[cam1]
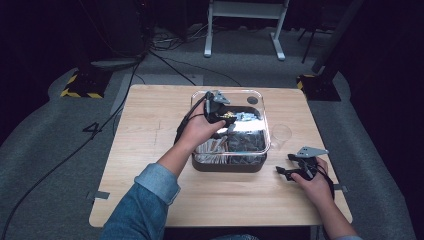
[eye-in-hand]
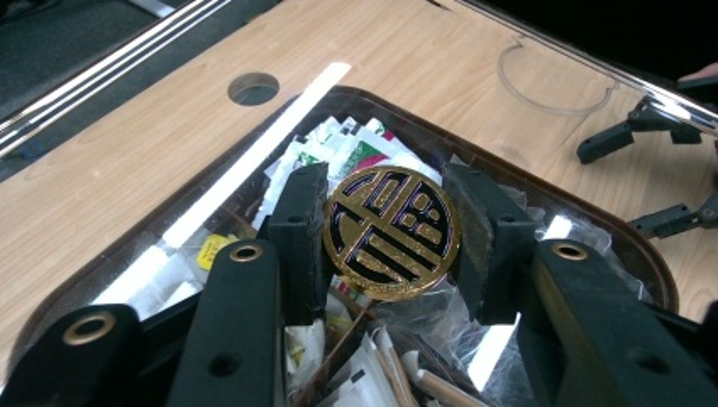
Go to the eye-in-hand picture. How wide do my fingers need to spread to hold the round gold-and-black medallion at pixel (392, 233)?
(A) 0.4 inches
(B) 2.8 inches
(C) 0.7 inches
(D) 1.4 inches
(D)
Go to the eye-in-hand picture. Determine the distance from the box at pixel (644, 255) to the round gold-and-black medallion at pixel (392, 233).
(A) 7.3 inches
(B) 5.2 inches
(A)
